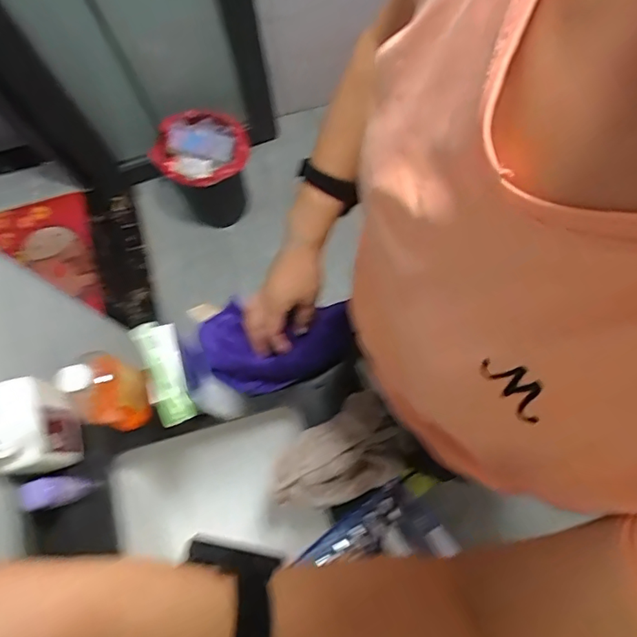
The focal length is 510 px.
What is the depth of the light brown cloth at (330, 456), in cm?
65.7
